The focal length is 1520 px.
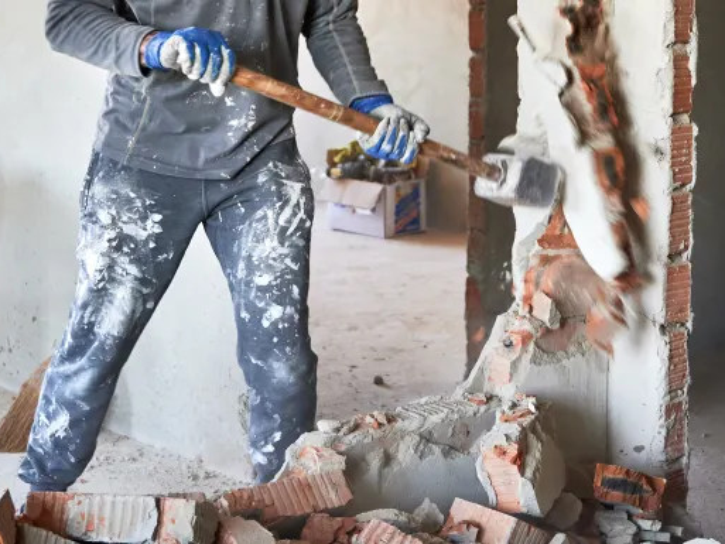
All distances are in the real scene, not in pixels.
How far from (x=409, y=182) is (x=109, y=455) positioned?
4.69 meters

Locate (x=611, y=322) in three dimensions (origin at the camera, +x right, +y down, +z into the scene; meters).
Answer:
(0.58, 0.12, 3.54)

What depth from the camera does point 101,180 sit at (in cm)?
345

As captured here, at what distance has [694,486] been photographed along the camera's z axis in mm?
4500

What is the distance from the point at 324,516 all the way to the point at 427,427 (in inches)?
16.6

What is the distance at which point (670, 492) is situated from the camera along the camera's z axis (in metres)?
3.58

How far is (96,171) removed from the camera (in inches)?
137

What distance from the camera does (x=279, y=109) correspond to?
137 inches

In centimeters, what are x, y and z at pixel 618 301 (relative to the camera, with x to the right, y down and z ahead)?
(59, 7, 350)

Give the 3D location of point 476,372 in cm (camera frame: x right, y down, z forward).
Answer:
(27, 23, 353)

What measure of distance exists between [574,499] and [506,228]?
2.28 meters

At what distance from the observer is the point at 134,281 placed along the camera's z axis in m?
3.46

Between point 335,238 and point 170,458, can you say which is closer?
point 170,458

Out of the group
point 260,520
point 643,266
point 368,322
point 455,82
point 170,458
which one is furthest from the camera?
point 455,82

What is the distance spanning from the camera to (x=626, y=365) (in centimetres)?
354

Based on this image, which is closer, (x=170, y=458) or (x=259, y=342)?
(x=259, y=342)

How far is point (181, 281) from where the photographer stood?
4.57 meters

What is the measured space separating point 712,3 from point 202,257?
2.30 m

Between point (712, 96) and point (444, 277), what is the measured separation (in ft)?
7.84

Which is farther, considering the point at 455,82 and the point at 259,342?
the point at 455,82

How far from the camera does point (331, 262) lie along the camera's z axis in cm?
829

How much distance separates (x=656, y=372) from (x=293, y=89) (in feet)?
3.51

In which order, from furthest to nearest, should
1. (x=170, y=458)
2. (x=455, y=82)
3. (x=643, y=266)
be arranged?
(x=455, y=82), (x=170, y=458), (x=643, y=266)
